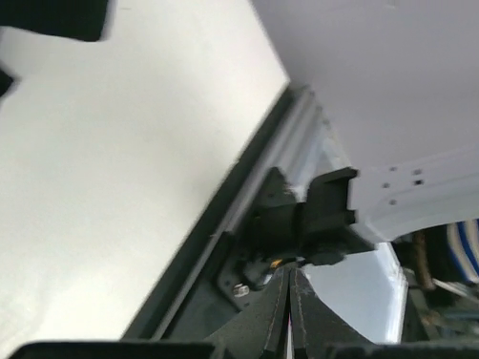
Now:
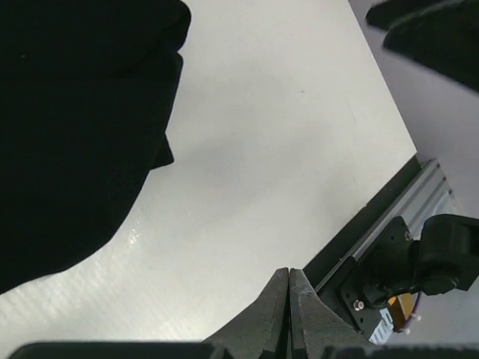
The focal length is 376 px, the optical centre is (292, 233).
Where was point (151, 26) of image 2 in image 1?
out of view
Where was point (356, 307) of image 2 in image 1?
[238, 293]
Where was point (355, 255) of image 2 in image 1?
[230, 228]
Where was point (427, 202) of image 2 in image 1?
[304, 141]
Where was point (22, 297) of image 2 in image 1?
out of view
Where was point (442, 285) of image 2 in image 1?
[329, 257]
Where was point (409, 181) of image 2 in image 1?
[283, 118]
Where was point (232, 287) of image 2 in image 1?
[67, 330]
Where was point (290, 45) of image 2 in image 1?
out of view
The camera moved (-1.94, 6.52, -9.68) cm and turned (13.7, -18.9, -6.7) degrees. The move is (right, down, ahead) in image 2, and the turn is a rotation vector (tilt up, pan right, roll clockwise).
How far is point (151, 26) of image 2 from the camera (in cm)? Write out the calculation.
Match in image 1: out of view, so can't triangulate
Estimated depth ≈ 33.1 cm
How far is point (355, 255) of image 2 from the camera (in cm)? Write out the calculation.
Match in image 1: (230, 228)
Lens distortion: small
Corrected for the turn = (230, 228) rotated by (-13.7, 18.9, 6.7) degrees = (351, 320)
Shift in y = 320 - 255 = 65 px
Pixels from centre = 320 - 233 = 87 px
Depth = (focal length * move down - pixels from centre * move ahead) / shift = (376 * 6.52 - 87 * (-9.68)) / 65 = (2451.52 - (-842.16)) / 65 = 3293.68 / 65 = 50.7 cm
